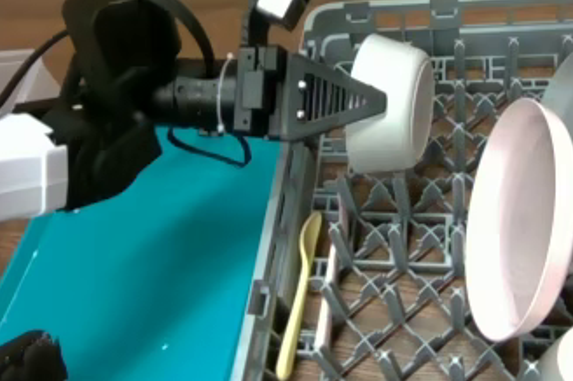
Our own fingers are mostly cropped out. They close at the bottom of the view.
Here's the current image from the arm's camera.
**Is the white cup at (x=388, y=138) still farther away than 30 in along the line the tool tip is pointing?**
No

**Compared with the jaws, is the white cup at (x=388, y=138) on the left or the right?**
Right, that's it.

